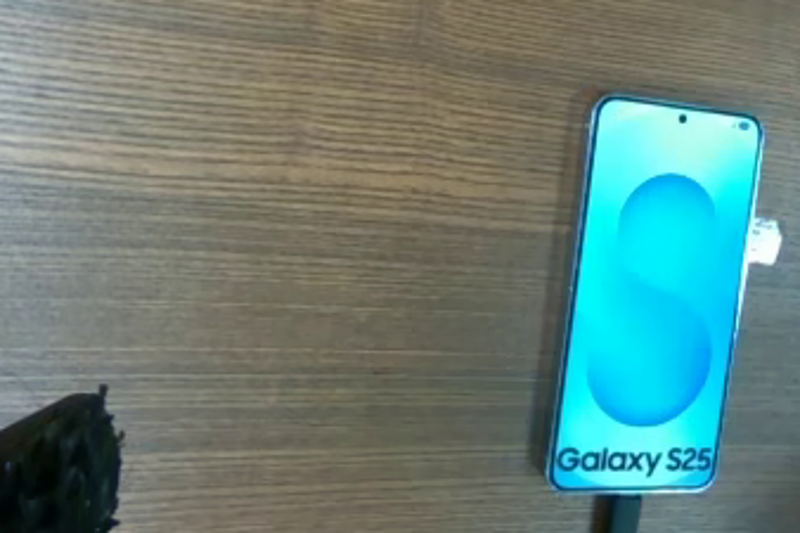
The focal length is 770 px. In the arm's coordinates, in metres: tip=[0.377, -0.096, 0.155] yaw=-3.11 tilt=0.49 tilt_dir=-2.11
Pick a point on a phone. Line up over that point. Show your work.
Phone: at (673, 155)
Where the gripper would land: (344, 248)
Error right in the image ≈ 0.118 m
Error up in the image ≈ 0.032 m
Image right, in the arm's axes = (cos(yaw), sin(yaw)) = (cos(-3.11), sin(-3.11)) = (-1.000, -0.032)
Image up, in the arm's axes = (-sin(yaw), cos(yaw)) = (0.032, -1.000)
Move = error right · image right + error up · image up = 0.118 · (-1.000, -0.032) + 0.032 · (0.032, -1.000) = (-0.117, -0.036) m
Target = tip + move = (0.377, -0.096) + (-0.117, -0.036) = (0.260, -0.132) m
Length of the move = √((-0.117)² + (-0.036)²) = 0.122 m
Lined up before moving (within 0.02 m)? 0.122 ≥ 0.02, so no
